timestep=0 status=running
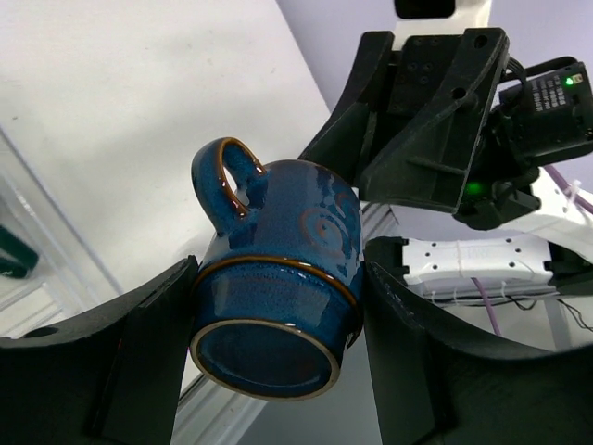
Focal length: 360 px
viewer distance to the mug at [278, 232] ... 120 mm
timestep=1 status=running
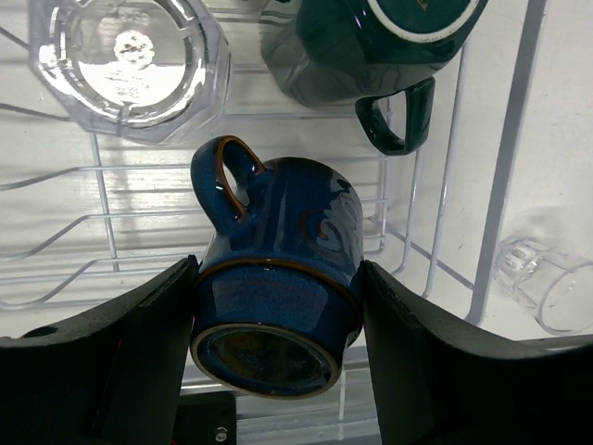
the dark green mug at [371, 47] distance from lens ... 128 mm
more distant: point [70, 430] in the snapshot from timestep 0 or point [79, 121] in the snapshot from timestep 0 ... Point [79, 121] in the snapshot from timestep 0
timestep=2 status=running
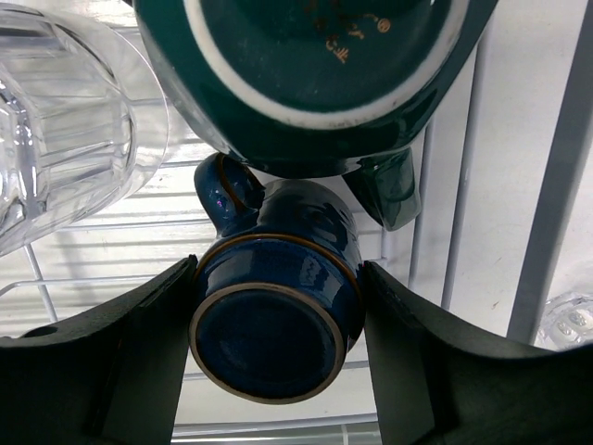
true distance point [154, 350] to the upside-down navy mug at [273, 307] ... 34 mm
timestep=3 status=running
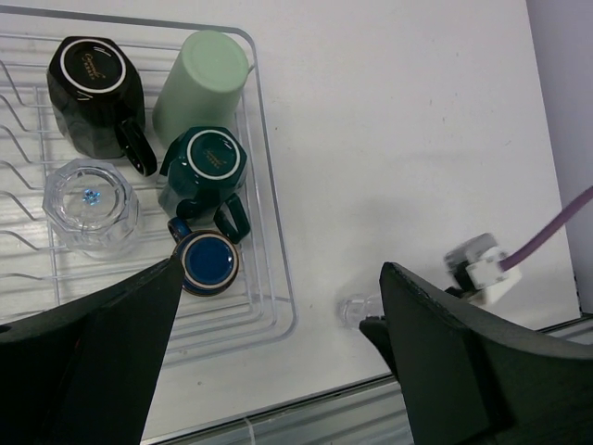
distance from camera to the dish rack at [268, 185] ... 474 mm
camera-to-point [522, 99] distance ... 683 mm
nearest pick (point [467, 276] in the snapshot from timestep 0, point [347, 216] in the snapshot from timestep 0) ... Point [347, 216] in the snapshot from timestep 0
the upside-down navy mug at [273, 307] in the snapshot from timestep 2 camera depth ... 104 mm
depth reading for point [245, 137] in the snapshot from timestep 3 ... 470 mm
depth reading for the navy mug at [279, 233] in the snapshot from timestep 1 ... 118 mm
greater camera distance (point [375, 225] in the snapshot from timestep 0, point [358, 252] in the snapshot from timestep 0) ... Point [375, 225] in the snapshot from timestep 0
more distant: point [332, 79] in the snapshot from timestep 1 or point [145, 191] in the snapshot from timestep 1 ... Point [145, 191] in the snapshot from timestep 1
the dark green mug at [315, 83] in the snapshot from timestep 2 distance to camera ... 63 mm
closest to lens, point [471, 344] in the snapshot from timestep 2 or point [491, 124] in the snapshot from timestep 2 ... Point [471, 344] in the snapshot from timestep 2
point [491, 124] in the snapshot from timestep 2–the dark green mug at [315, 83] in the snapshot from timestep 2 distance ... 170 mm
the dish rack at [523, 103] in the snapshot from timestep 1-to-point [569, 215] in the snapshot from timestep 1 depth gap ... 49 mm
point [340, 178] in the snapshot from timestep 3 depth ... 516 mm
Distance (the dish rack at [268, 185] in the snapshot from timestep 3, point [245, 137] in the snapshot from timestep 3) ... 69 mm
